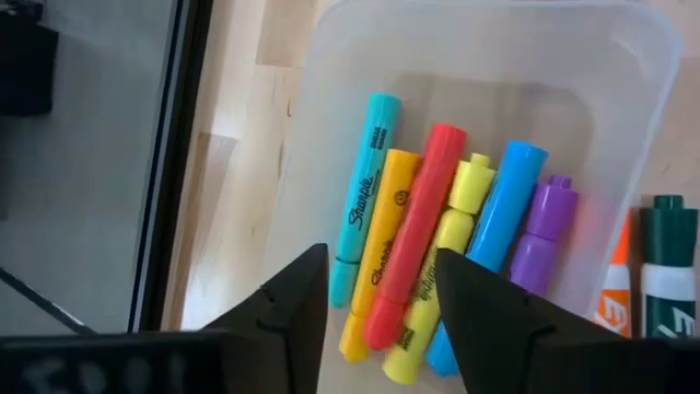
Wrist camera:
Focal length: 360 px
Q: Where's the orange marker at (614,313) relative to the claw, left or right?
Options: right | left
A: right
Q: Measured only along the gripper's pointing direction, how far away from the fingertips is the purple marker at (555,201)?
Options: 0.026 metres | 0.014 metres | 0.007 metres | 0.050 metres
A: 0.050 metres
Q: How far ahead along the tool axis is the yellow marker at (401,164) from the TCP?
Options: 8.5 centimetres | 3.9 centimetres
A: 8.5 centimetres
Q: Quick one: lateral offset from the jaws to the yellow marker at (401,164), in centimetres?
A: 1.5 centimetres right
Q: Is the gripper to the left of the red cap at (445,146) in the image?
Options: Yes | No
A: Yes
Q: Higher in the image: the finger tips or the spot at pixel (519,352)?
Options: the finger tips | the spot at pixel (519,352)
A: the finger tips
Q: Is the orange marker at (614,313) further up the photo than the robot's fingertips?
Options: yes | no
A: no
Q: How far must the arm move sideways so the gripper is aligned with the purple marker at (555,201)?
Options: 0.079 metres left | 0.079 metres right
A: 0.079 metres right
